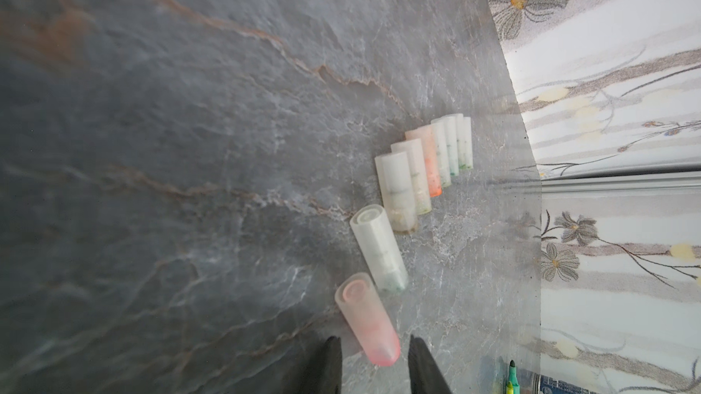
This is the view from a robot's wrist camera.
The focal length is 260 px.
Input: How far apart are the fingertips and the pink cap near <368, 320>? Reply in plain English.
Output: Distance from the claw tips to the pink cap near <368, 320> is estimated at 12 mm.
